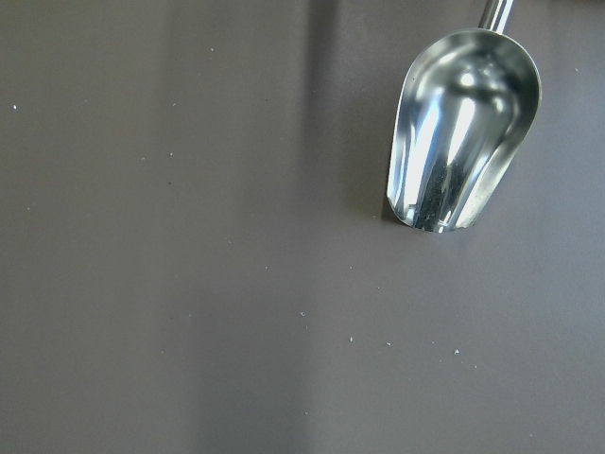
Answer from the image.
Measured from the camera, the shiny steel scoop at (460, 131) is 330 millimetres away.
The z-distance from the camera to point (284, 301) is 345 millimetres.
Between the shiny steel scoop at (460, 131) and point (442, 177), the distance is 37 millimetres.
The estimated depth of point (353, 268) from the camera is 345 millimetres.
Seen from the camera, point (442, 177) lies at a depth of 330 millimetres.
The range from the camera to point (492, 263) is 339 millimetres.
